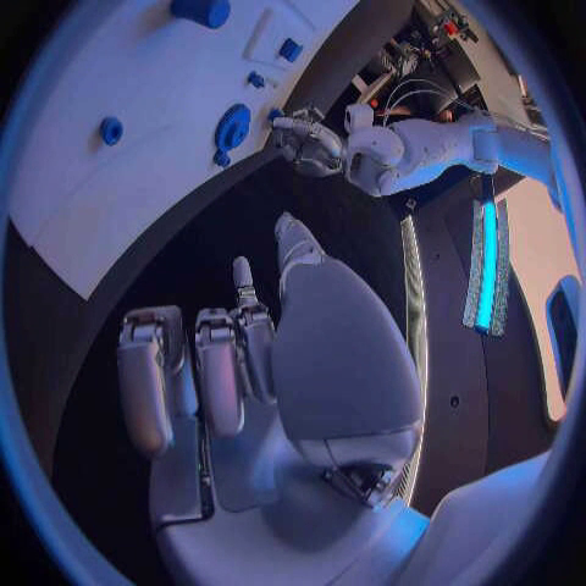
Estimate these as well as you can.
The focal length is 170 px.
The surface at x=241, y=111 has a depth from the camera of 15.7 cm.
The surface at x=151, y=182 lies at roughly 12.6 cm from the camera.
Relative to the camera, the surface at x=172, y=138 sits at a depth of 11.3 cm.
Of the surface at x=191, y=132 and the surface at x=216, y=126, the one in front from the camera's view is the surface at x=191, y=132.
